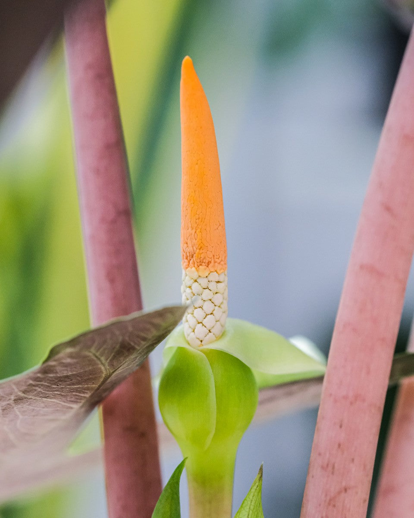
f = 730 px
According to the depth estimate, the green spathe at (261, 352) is 8.0 inches from the camera.
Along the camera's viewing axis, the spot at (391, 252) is 7.8 inches out.
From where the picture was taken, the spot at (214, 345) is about 7.5 inches away.
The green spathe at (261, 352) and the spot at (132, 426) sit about 1.8 inches from each other.
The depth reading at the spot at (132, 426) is 8.5 inches.
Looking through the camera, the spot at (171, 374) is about 7.5 inches away.
